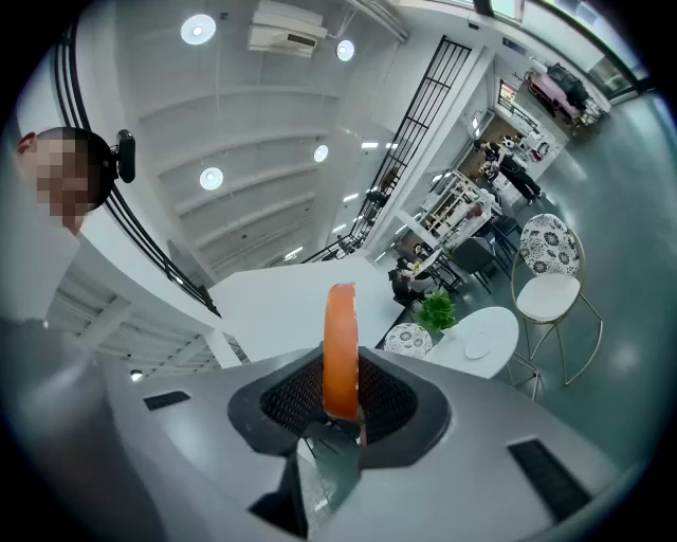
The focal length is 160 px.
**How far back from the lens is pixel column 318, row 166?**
Looks like 608.1 cm.

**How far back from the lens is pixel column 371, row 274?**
Looks like 446.8 cm.

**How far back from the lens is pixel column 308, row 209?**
Looks like 728.4 cm.

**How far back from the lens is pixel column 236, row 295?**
Looks like 313.2 cm.

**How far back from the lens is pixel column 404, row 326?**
Looks like 130.3 cm.

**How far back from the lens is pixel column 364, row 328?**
Looks like 353.7 cm.

